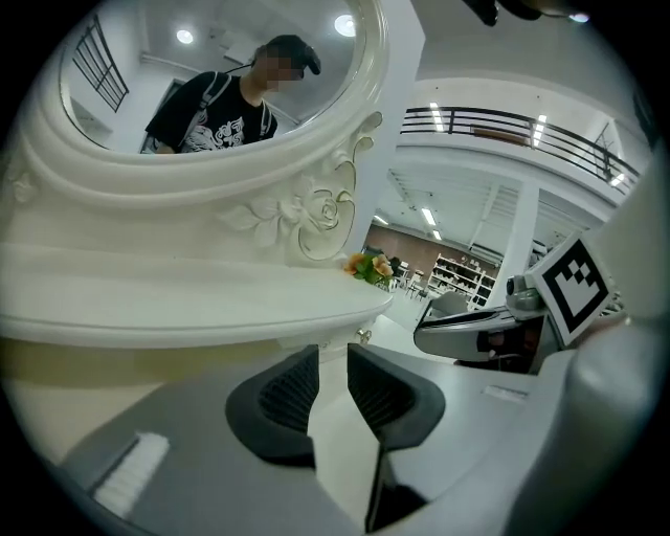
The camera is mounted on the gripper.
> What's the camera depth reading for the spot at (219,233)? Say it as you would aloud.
fifteen centimetres
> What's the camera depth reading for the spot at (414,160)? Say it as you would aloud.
one hundred ninety-two centimetres
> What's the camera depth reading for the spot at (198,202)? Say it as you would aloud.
twelve centimetres
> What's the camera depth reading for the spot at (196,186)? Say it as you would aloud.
eleven centimetres
